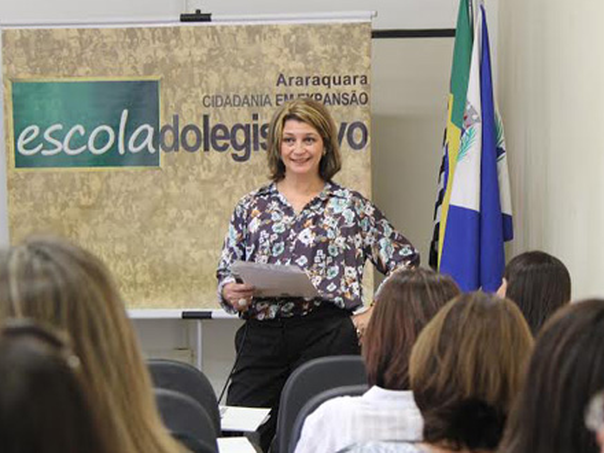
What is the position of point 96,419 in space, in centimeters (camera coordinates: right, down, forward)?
(-17, 16, 94)

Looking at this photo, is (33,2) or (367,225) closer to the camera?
(367,225)

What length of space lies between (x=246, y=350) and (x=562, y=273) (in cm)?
135

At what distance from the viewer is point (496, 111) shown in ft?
16.7

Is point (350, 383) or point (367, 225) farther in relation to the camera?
point (367, 225)

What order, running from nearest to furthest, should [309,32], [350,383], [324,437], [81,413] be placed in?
[81,413] → [324,437] → [350,383] → [309,32]

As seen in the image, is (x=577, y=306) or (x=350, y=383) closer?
(x=577, y=306)

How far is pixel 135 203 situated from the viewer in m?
5.55

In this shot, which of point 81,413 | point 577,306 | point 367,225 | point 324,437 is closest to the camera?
point 81,413

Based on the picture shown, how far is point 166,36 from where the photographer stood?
550 cm

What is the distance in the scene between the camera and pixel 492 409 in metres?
1.83

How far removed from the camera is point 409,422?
2176 mm

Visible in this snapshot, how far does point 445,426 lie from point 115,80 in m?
4.01

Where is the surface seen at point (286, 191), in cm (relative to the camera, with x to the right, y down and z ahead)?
(-6, -13, 404)

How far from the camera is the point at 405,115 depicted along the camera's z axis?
5.93 metres

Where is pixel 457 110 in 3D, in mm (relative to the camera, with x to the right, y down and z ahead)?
(737, -549, 5164)

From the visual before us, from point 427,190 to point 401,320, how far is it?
12.1 ft

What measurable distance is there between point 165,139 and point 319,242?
1837 mm

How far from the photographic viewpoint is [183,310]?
18.2 ft

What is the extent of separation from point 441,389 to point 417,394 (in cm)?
5

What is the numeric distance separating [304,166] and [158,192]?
5.60ft

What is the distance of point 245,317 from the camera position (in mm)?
3897

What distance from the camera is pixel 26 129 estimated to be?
18.2 ft
